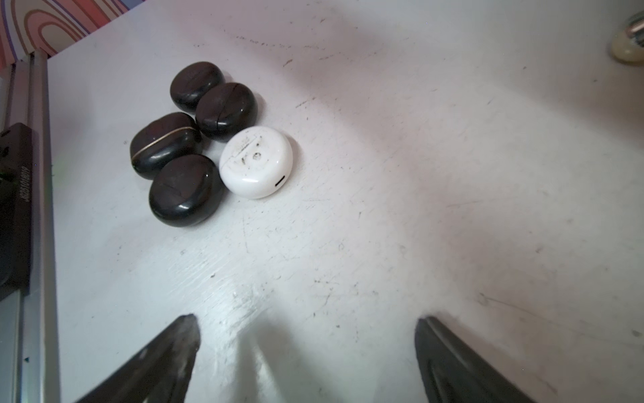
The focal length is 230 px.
Camera-wise, the surface at column 549, row 70 or the surface at column 562, row 346, which is closer? Tell me briefly.
Answer:
Pretty sure it's the surface at column 562, row 346.
What depth would a depth sensor at the camera report for the surface at column 145, row 292, in inches? Tell me briefly.
Answer:
About 5.4 inches from the camera.
is the surface at column 563, row 240 more distant from the lens than the surface at column 465, row 151
(yes/no)
Answer:
no
Looking at this photo, what's the depth of the surface at column 446, row 370, in inches? Tell me briefly.
Answer:
It's roughly 3.1 inches from the lens.
